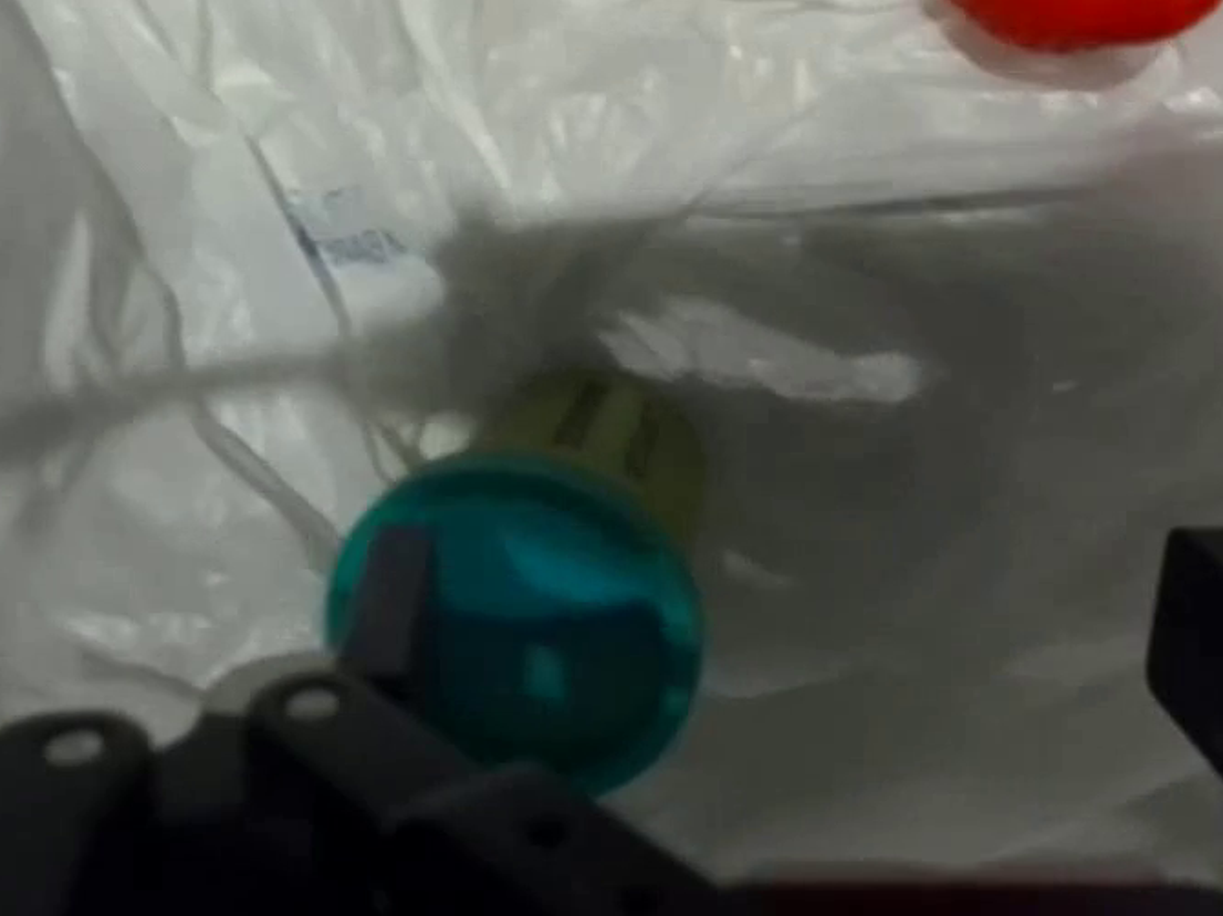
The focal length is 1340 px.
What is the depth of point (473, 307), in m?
0.215
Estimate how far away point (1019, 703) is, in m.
0.214
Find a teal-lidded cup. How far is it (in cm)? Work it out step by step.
Position in the image: (563, 641)
Edge pixels: (428, 465), (698, 682)
Span in pixels = √((698 - 428)² + (682 - 465)²) = 346 px
Real span ≈ 4.5 cm
Depth = focal length × real span / span in pixels = 1340 × 4.5 / 346 = 17.4 cm
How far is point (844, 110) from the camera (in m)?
0.193
